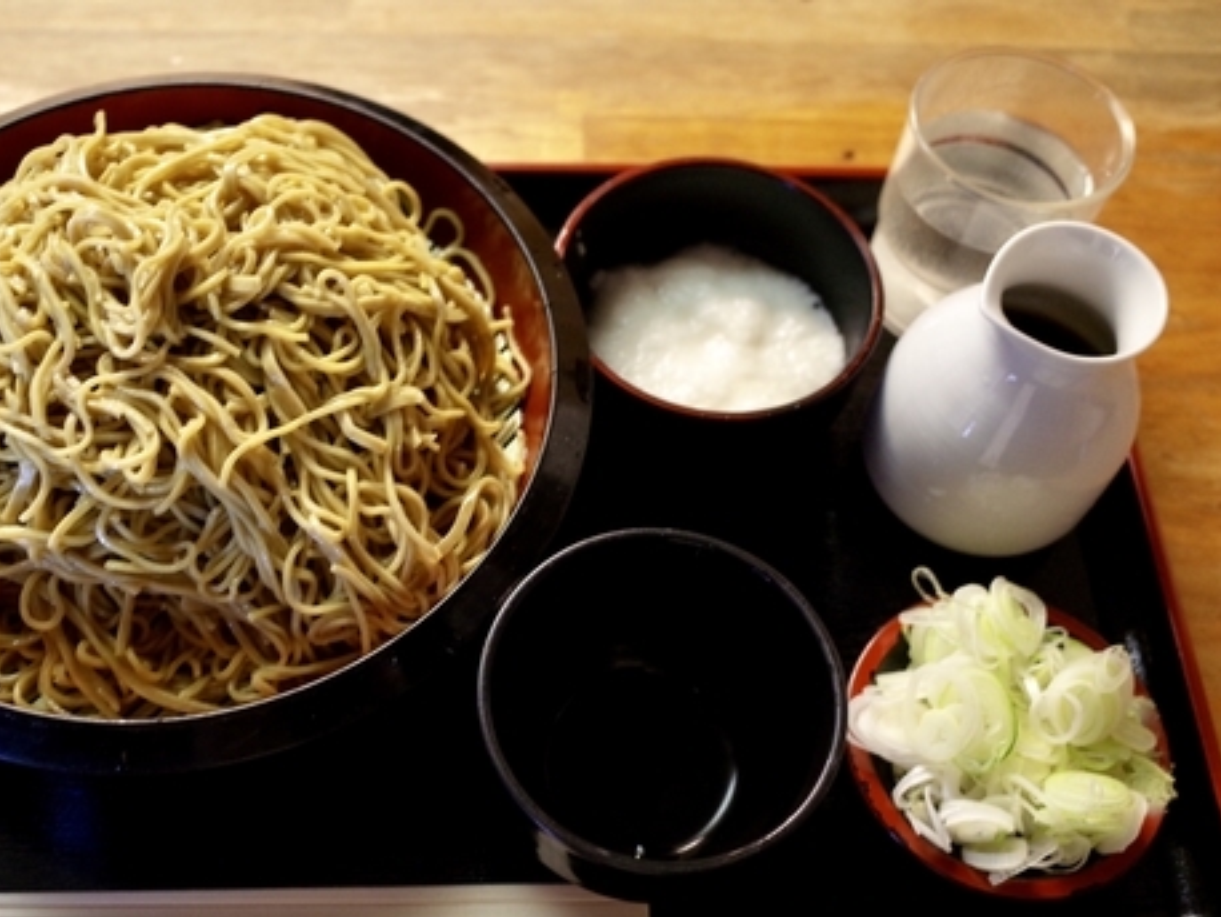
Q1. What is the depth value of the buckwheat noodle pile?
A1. 481 millimeters.

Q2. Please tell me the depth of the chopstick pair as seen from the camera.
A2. 494 millimeters.

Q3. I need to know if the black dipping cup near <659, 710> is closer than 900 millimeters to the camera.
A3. Yes.

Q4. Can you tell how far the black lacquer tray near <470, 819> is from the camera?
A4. 513 millimeters.

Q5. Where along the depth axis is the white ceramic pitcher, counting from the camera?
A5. 516 millimeters.

